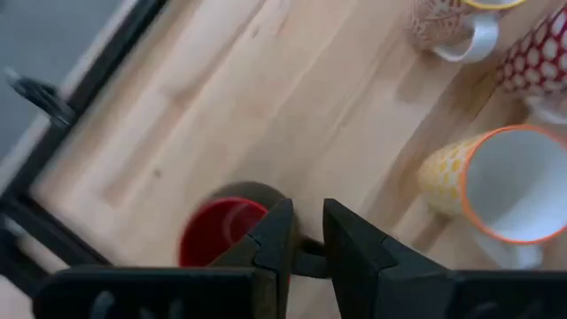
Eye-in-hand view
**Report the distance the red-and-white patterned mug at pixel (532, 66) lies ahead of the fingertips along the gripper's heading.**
About 17.2 cm.

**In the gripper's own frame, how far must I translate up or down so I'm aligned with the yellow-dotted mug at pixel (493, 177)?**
5.6 cm down.

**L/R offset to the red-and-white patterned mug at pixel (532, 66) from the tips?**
21.0 cm right.

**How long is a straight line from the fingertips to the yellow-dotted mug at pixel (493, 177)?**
About 26.3 cm.

